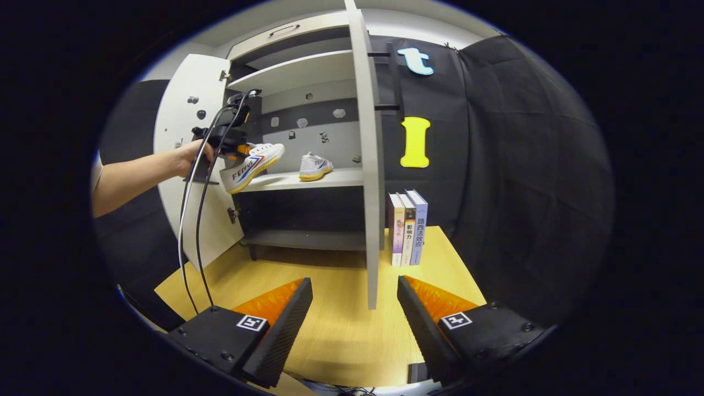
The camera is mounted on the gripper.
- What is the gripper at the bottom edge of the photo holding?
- It isn't holding anything; its jaws are open and empty.
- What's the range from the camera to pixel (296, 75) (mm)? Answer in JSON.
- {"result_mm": 440}
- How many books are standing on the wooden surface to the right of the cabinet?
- There are three books standing there.
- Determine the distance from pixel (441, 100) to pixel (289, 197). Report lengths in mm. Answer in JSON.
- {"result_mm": 987}
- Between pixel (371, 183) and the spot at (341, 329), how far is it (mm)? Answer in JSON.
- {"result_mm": 390}
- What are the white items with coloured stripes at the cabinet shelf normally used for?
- They are shoes, which are worn on the feet for walking or sports.
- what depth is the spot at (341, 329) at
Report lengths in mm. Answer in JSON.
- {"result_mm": 310}
